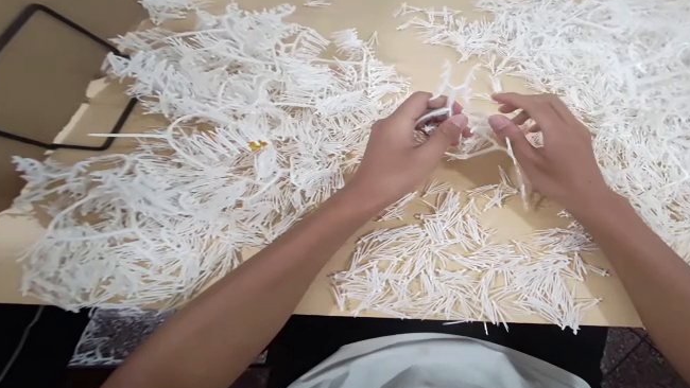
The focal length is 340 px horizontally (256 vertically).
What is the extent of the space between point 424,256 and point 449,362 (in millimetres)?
174

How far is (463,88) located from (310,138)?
173 mm

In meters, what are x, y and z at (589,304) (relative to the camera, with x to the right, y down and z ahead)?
(0.211, 0.132, 0.263)

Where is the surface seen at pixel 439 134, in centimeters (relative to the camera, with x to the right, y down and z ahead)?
(7.4, -6.3, 25.7)

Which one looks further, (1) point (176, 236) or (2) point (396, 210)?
(1) point (176, 236)

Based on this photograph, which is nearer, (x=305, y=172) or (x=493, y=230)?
(x=493, y=230)

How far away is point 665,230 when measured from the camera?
25.9cm

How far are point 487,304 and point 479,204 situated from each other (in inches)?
4.56

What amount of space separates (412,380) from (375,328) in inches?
8.06

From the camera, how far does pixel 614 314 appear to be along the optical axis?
258mm

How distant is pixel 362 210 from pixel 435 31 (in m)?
0.31

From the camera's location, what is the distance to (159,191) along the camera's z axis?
0.35 metres

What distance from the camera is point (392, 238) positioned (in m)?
0.32

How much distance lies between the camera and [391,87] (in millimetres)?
361

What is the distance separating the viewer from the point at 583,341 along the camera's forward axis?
0.46 metres

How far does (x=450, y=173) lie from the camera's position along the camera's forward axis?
0.32m

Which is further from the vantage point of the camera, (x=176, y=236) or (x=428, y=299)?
(x=176, y=236)

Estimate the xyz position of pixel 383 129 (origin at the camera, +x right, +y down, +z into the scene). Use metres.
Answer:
(0.029, -0.065, 0.253)

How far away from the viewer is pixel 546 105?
227mm

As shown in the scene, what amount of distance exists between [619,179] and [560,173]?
0.11 metres

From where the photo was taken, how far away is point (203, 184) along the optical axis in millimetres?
358
